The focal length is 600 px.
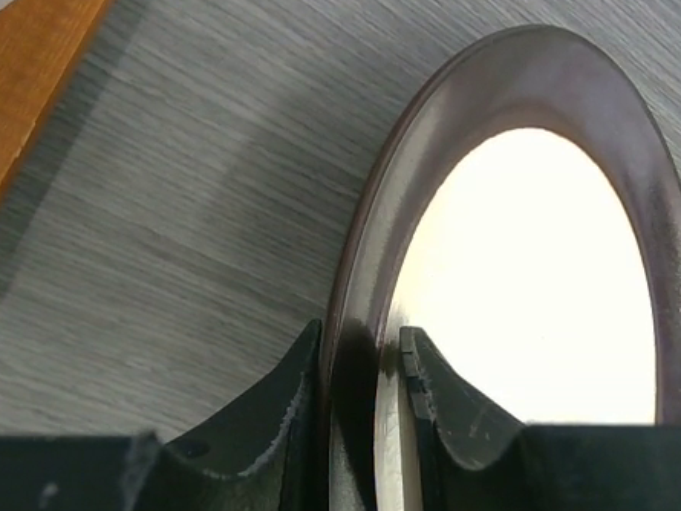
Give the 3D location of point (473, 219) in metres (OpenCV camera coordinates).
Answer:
(0.038, -0.010, 0.171)

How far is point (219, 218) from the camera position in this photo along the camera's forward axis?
18.7cm

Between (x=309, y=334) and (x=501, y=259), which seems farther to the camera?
(x=501, y=259)

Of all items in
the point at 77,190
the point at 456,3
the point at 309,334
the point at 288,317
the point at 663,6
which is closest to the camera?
the point at 309,334

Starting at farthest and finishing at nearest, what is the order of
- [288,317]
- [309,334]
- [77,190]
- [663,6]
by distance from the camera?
[663,6] → [288,317] → [77,190] → [309,334]

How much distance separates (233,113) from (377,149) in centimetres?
4.9

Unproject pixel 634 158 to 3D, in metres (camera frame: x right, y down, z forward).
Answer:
(0.108, -0.036, 0.213)

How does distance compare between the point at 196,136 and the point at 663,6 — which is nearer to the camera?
the point at 196,136

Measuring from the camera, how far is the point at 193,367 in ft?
0.606

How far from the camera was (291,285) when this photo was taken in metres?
0.196

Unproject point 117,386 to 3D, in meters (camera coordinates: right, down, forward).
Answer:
(-0.065, 0.038, 0.177)

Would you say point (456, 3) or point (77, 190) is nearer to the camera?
point (77, 190)

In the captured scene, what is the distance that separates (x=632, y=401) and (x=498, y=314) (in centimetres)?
8.3

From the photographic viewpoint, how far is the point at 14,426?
16.8cm

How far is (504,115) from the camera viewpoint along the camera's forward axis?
0.559ft

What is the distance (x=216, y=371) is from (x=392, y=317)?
0.229 feet

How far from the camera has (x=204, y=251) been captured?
186 mm

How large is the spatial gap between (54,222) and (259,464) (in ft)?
0.427

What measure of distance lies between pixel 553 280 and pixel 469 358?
0.150 ft

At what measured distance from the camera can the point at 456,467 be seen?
0.064 m

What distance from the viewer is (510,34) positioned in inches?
6.39

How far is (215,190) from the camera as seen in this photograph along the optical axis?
0.614ft

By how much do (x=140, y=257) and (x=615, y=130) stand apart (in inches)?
6.44
